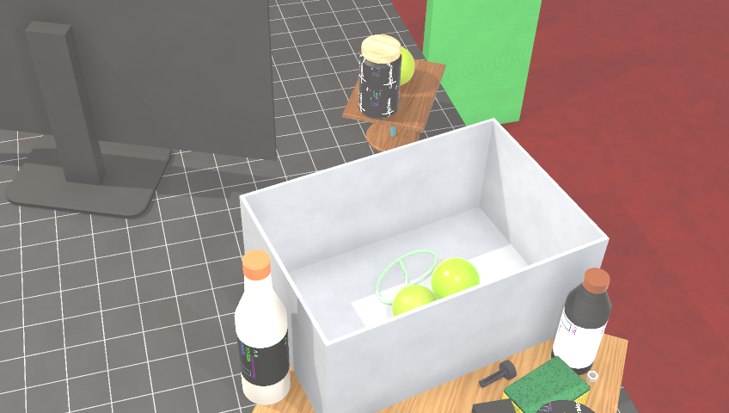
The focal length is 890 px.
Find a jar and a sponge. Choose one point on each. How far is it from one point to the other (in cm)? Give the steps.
Jar: at (379, 77), depth ≈ 128.8 cm
Sponge: at (547, 386), depth ≈ 108.2 cm
Difference in the image plane ≈ 45.4 cm
Depth difference = 128.8 - 108.2 = 20.6 cm
Total distance = √(difference in the image plane² + depth difference²) = √(45.4² + 20.6²) = 49.9 cm
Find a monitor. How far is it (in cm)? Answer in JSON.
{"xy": [131, 94], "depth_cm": 126.2}
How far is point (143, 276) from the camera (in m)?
1.243
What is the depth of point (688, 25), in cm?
347.8
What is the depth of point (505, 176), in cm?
125.6
